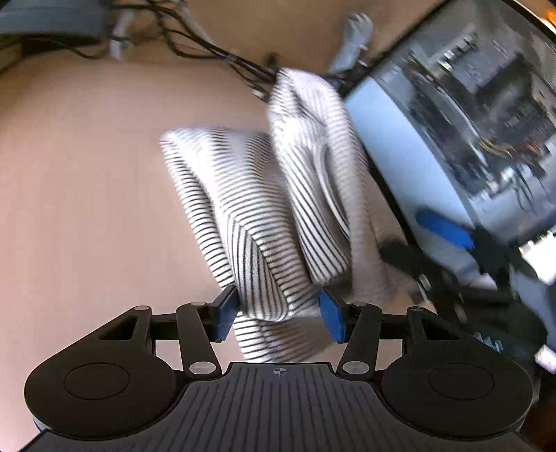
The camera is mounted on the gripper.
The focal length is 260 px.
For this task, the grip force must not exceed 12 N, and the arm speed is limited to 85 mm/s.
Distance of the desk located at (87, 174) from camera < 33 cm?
Yes.

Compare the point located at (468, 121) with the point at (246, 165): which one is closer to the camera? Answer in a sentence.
Of the point located at (468, 121) and the point at (246, 165), the one in front from the camera's view is the point at (246, 165).

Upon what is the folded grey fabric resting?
A light brown tabletop

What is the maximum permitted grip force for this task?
12 N

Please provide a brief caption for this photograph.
Black gripper at a crumpled grey cloth

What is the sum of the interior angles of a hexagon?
The interior angles of a hexagon sum to 720 degrees.

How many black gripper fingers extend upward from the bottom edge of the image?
Two

